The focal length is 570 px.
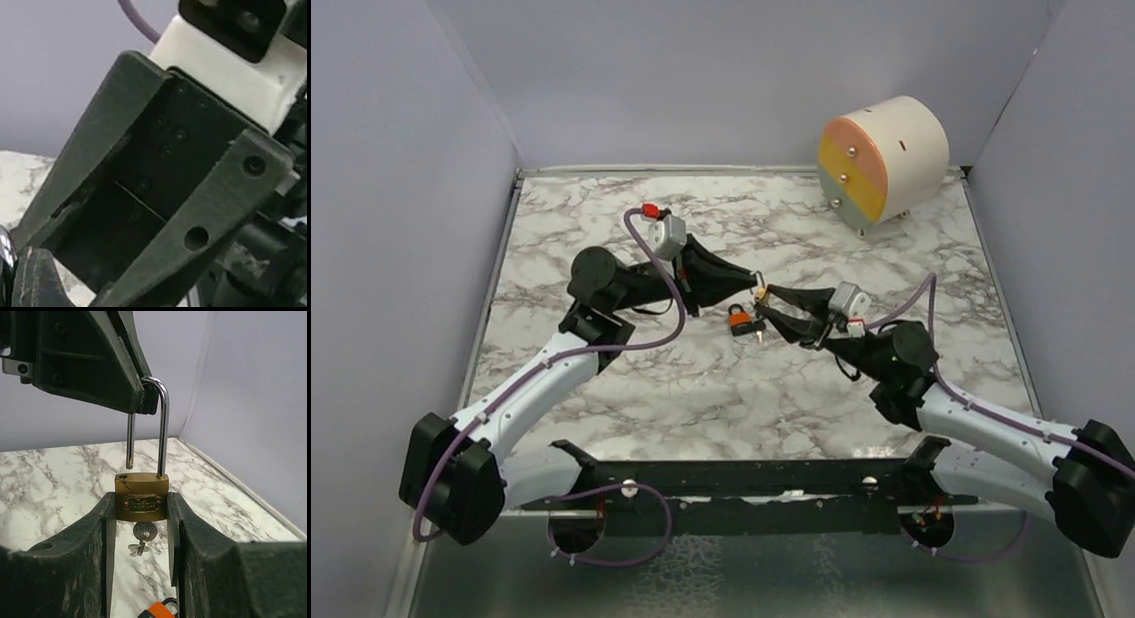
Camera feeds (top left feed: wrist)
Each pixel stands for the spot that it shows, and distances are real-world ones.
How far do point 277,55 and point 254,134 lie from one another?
3.6 centimetres

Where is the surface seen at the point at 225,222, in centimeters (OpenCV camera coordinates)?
(2.5, 2.5, 20.9)

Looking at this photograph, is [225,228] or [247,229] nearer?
[225,228]

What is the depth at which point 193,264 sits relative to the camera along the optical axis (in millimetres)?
217

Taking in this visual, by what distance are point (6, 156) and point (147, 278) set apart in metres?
0.599

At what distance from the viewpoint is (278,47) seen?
22.9 centimetres

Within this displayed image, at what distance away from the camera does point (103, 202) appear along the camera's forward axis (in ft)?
0.804

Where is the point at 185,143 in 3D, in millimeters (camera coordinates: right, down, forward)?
(12, -4, 233)

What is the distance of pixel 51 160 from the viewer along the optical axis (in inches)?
30.56

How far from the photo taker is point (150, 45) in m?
0.762

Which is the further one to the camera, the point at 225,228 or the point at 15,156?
the point at 15,156

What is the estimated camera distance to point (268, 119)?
0.769 feet

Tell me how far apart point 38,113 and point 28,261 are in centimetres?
69.6

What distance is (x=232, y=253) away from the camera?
52.8cm

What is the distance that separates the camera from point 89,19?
73.7cm

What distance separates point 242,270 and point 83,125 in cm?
34.7

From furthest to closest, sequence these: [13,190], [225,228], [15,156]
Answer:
1. [15,156]
2. [13,190]
3. [225,228]

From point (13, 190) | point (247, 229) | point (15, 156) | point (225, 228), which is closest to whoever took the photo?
point (225, 228)

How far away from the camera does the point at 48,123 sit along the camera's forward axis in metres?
0.814

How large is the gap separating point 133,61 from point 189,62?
2.7 centimetres

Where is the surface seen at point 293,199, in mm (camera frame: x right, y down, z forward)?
(80, 28, 353)

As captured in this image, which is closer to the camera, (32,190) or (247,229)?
(247,229)
